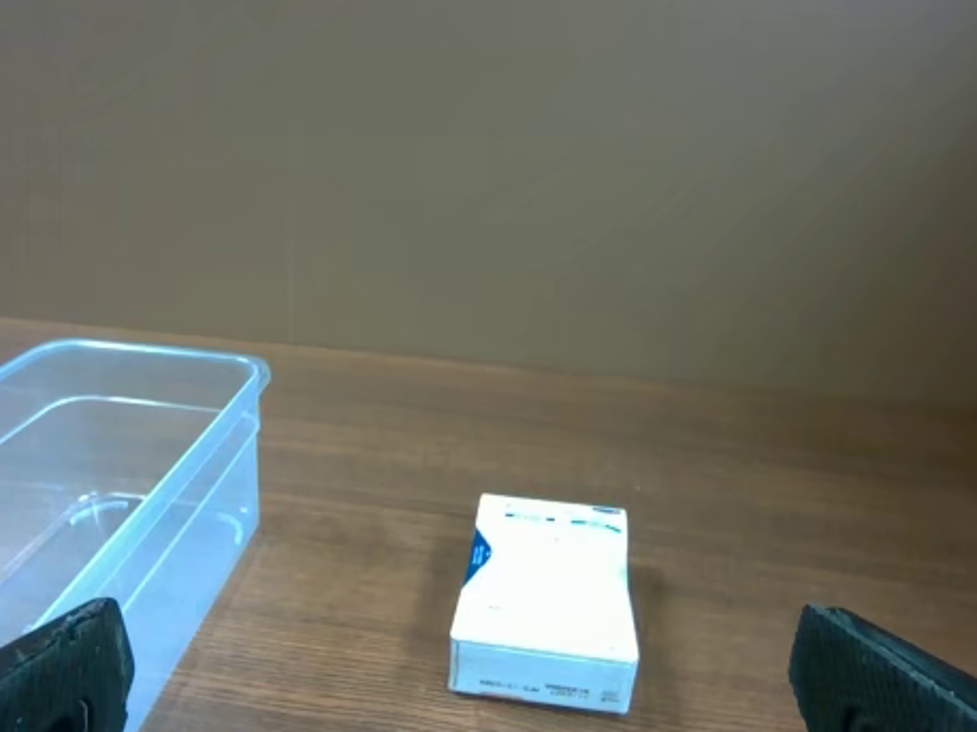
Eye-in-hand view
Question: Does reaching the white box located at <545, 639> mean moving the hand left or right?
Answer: Right.

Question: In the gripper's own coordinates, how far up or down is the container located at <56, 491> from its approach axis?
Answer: 14.5cm down.

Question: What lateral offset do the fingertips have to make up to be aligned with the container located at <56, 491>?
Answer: 23.9cm to the left.

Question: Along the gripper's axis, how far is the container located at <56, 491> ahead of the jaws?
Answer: ~25.1cm.

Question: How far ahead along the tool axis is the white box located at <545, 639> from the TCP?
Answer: ~15.1cm.

